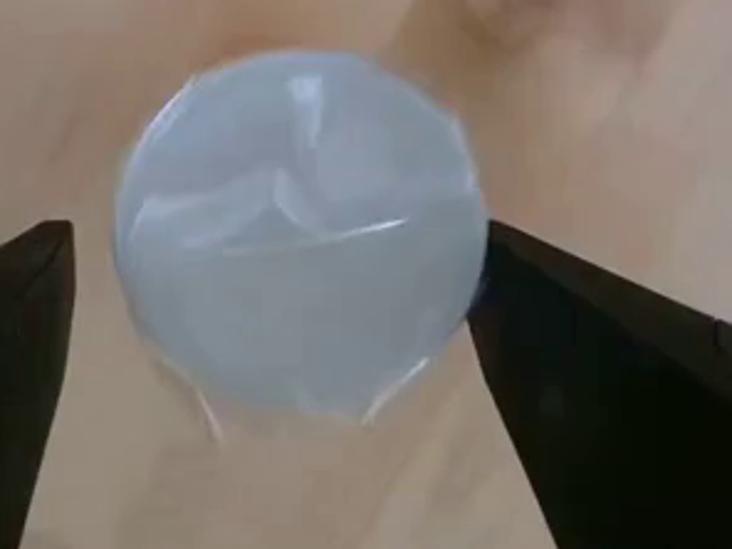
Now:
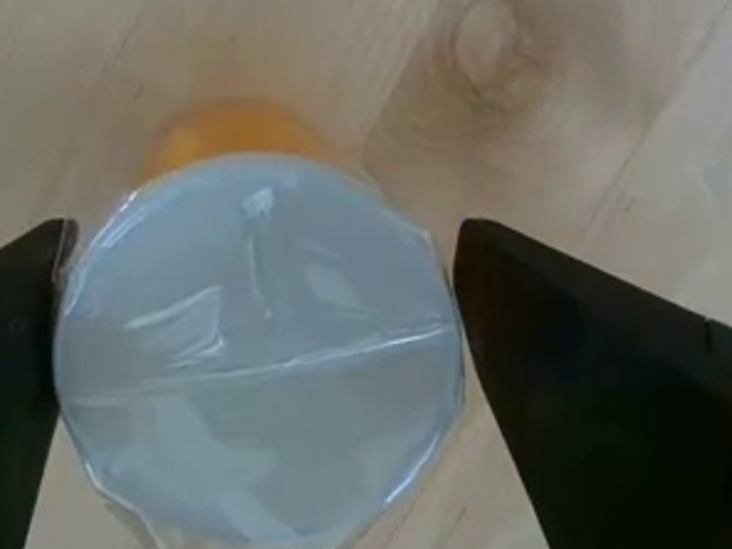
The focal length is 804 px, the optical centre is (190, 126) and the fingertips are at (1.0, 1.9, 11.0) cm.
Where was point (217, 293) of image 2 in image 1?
[262, 176]
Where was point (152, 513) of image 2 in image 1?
[199, 378]
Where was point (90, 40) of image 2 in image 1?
out of view
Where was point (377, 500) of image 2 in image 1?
[408, 366]
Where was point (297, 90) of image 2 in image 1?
[310, 32]
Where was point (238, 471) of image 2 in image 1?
[283, 340]
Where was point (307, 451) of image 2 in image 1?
[347, 322]
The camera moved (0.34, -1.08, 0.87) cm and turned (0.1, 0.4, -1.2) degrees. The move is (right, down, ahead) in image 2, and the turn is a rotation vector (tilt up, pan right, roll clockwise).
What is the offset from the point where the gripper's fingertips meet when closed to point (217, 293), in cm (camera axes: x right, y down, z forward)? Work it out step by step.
Same point in image 1: (262, 176)
Lens distortion: small
With the camera's turn undone = (262, 176) rotated by (-0.1, -0.4, 1.2) degrees = (255, 179)
Disparity in y = 179 - 293 = -114 px
Pixels from centre = 179 - 126 = 53 px
Depth = (focal length · move down - pixels from centre · move ahead) / disparity = (804 · (-1.08) - 53 · 0.87) / (-114) = (-868.32 - 46.11) / (-114) = -914.43 / (-114) = 8.0 cm
Right of the camera = (x - centre x) · depth / focal length = (217 - 190) · 8.0 / 804 = 0.3 cm
Down from the camera = (y - centre y) · depth / focal length = (293 - 126) · 8.0 / 804 = 1.7 cm
Offset = (right, down, depth) - fingertips = (0.3, 1.7, 8.0) - (1.0, 1.9, 11.0) = (-0.7, -0.2, -3.0) cm
Between the fingers? maybe
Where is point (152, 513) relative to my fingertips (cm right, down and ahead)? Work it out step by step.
Same point in image 1: (199, 378)
Lens distortion: small
With the camera's turn undone = (199, 378) rotated by (-0.1, -0.4, 1.2) degrees = (188, 380)
Disparity in y = 380 - 513 = -133 px
Pixels from centre = 380 - 126 = 254 px
Depth = (focal length · move down - pixels from centre · move ahead) / disparity = (804 · (-1.08) - 254 · 0.87) / (-133) = (-868.32 - 220.98) / (-133) = -1089.3 / (-133) = 8.2 cm
Right of the camera = (x - centre x) · depth / focal length = (152 - 190) · 8.2 / 804 = -0.4 cm
Down from the camera = (y - centre y) · depth / focal length = (513 - 126) · 8.2 / 804 = 3.9 cm
Offset = (right, down, depth) - fingertips = (-0.4, 3.9, 8.2) - (1.0, 1.9, 11.0) = (-1.4, 2.0, -2.8) cm
Between the fingers? maybe
